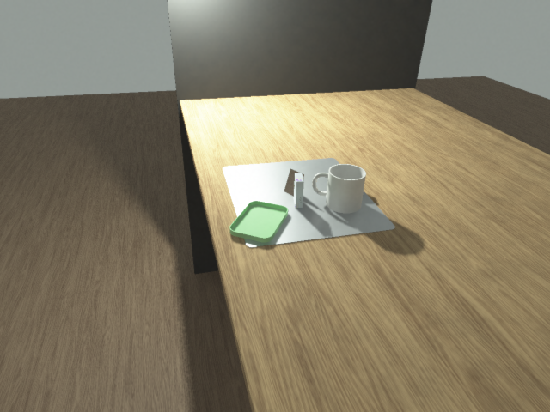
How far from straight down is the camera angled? 59 deg
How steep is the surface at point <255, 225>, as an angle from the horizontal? 0 deg
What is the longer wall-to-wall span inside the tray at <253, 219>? 0.14 m
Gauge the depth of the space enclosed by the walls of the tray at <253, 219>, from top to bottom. 0.01 m
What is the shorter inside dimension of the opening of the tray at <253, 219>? 0.09 m
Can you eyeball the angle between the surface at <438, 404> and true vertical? 90 deg
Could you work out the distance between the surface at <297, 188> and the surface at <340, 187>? 0.10 m
